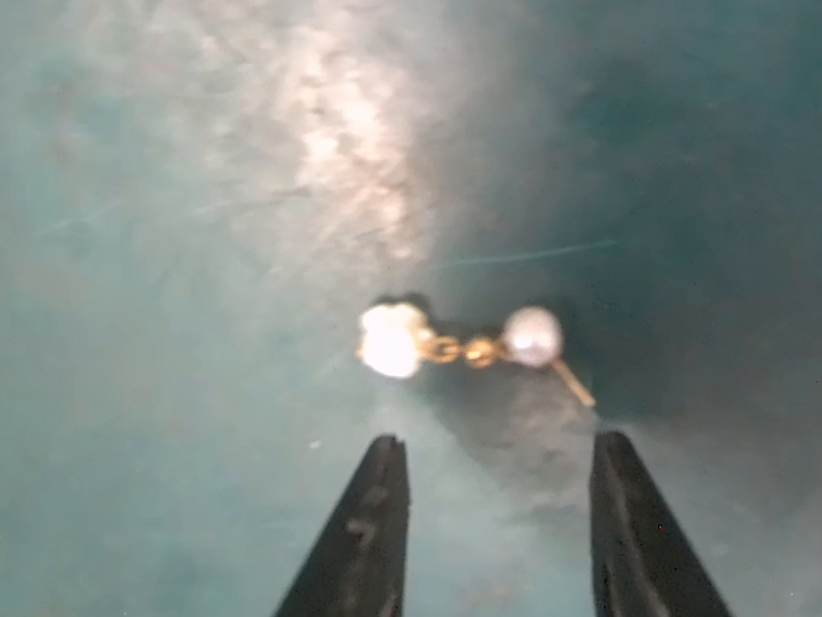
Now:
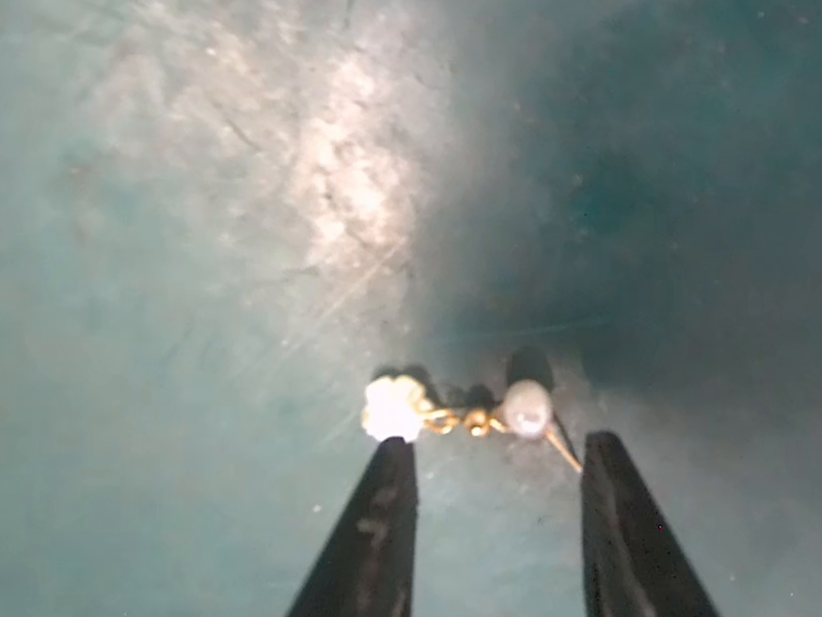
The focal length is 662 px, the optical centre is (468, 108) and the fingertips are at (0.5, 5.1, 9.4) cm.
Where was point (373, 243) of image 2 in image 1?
[367, 160]
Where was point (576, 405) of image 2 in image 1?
[585, 336]
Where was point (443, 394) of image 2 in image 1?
[443, 322]
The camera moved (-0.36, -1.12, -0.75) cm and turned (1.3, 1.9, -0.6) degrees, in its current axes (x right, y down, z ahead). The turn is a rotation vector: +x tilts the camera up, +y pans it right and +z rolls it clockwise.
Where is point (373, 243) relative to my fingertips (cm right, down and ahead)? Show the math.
In image 1: (367, 160)
Lens distortion: small, but non-square pixels can throw off triangulation
Estimated depth ≈ 11.2 cm
Right of the camera ≈ -1.6 cm
Down from the camera ≈ 2.1 cm
From the fingertips = (right, down, depth) - fingertips = (-1.6, 2.1, 11.2) - (0.5, 5.1, 9.4) = (-2.1, -3.0, 1.8) cm
If I closed now, would that point be between the fingertips? no
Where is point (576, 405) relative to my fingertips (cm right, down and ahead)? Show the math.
In image 1: (585, 336)
Lens distortion: small, but non-square pixels can throw off triangulation
Estimated depth ≈ 11.4 cm
Right of the camera ≈ 1.9 cm
Down from the camera ≈ 4.8 cm
From the fingertips = (right, down, depth) - fingertips = (1.9, 4.8, 11.4) - (0.5, 5.1, 9.4) = (1.4, -0.3, 2.0) cm
If I closed now, would that point be between the fingertips? no
